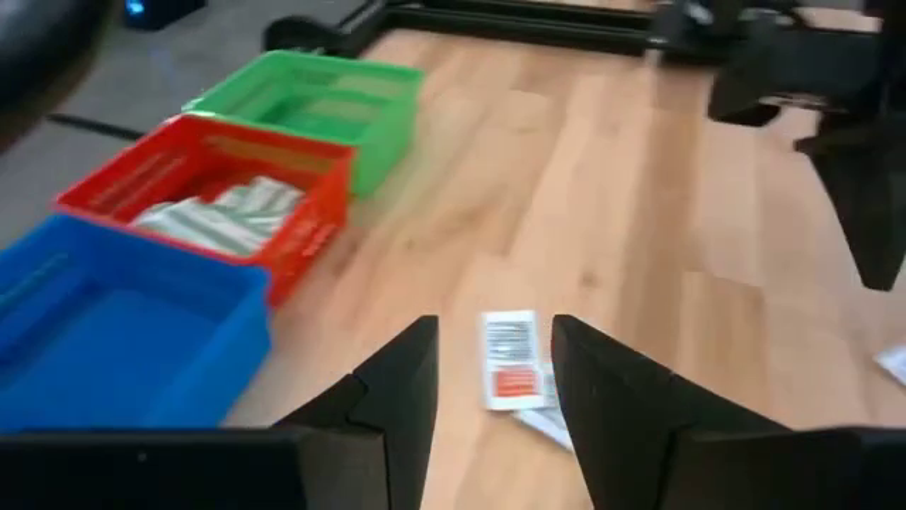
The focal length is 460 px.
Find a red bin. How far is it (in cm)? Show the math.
Position in the image: (200, 156)
Edge pixels: (132, 147), (333, 235)
Size in the image = sqrt((333 - 132)**2 + (235 - 147)**2) = 219 px
Actual size ~ 15.0 cm
Distance from the camera = focal length * actual size / size in the image = 460 * 15.0 / 219 = 31.5 cm
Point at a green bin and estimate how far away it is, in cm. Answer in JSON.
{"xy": [313, 97], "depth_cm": 41.6}
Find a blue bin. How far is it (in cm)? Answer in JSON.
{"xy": [136, 340], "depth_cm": 26.6}
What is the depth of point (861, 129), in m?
0.198
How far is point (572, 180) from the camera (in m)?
0.353
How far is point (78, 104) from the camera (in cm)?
229.4
